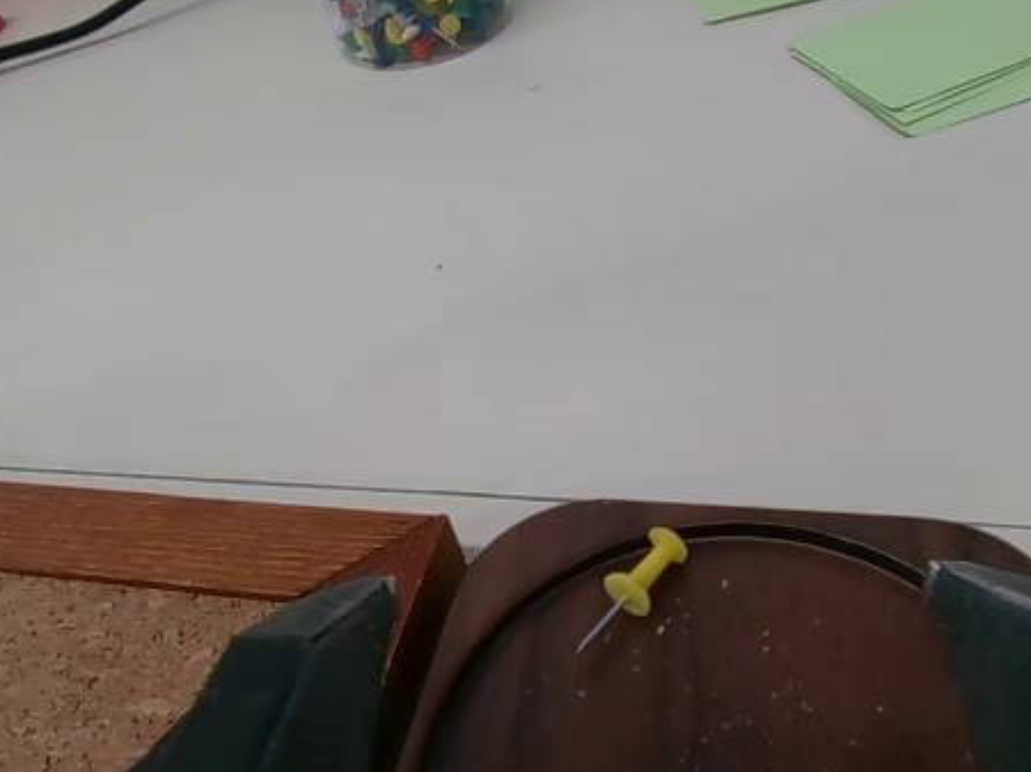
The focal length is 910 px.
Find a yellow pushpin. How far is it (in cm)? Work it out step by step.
Pixel: (626, 587)
Edge pixels: (575, 649), (680, 538)
Span in the image = sqrt((680 - 575)^2 + (649 - 538)^2) = 153 px
True span ≈ 2.5 cm
Depth = focal length * true span / span in the image = 910 * 2.5 / 153 = 14.9 cm
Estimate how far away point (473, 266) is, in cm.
22.5
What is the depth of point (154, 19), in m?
0.38
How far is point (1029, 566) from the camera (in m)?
0.14
